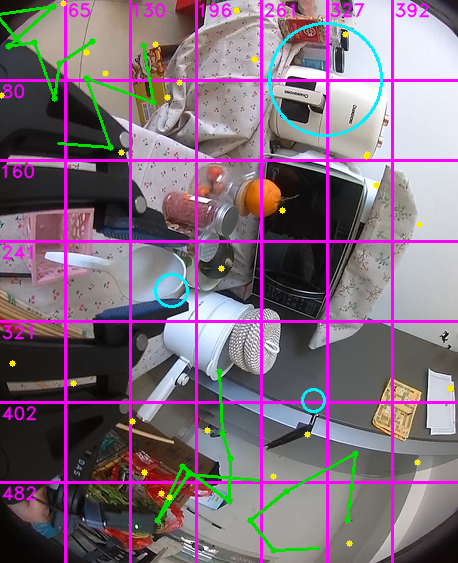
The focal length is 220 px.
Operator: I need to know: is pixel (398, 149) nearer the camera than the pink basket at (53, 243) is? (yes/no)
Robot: no
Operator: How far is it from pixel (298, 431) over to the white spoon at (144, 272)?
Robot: roughly 744 millimetres
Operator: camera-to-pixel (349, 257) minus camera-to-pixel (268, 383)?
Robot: roughly -150 millimetres
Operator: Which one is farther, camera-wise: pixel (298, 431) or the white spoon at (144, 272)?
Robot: pixel (298, 431)
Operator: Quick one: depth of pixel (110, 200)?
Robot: roughly 61 millimetres
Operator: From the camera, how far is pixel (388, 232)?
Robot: roughly 393 millimetres
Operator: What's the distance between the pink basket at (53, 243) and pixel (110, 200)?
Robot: roughly 268 millimetres
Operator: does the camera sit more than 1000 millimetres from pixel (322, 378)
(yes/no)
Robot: no
